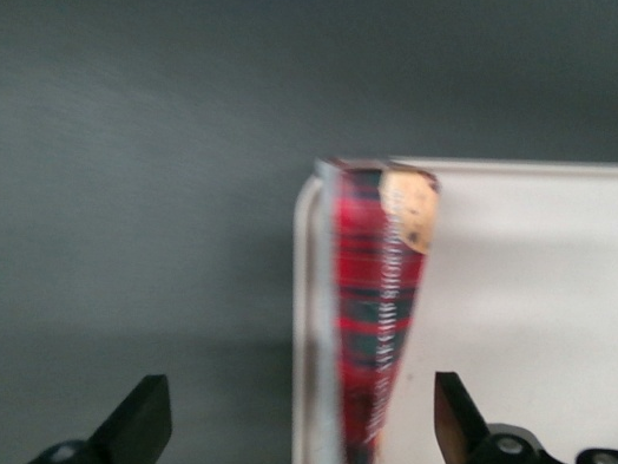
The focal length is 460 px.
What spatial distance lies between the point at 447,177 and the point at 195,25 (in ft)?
0.556

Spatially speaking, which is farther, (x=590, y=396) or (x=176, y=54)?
(x=590, y=396)

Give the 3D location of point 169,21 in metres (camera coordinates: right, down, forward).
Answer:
(-0.077, -0.117, 0.256)

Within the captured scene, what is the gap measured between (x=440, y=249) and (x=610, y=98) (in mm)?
144

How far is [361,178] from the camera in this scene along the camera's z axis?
0.551 feet

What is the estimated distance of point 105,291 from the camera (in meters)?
0.267

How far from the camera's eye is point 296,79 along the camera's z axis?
26.2cm

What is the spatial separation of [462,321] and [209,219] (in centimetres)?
16.6

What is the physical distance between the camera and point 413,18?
0.263m

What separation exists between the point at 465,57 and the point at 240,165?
148 millimetres

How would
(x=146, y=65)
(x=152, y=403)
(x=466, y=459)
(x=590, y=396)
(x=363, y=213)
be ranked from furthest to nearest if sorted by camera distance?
(x=590, y=396) > (x=146, y=65) > (x=363, y=213) > (x=152, y=403) > (x=466, y=459)

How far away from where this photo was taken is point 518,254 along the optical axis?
0.916 feet

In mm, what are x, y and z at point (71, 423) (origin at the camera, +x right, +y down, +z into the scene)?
(-137, 110, 270)

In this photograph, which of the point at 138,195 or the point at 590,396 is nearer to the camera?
the point at 138,195

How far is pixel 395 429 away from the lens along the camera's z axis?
0.283m

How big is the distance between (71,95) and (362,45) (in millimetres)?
164

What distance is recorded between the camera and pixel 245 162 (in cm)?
26.5

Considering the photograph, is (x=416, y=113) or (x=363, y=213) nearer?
(x=363, y=213)

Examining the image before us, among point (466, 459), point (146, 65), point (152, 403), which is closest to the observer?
point (466, 459)

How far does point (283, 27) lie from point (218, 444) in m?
0.247

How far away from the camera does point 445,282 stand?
278 mm

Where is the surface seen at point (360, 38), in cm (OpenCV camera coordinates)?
(3.0, -11.2, 26.2)

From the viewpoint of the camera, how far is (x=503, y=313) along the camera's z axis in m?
0.282
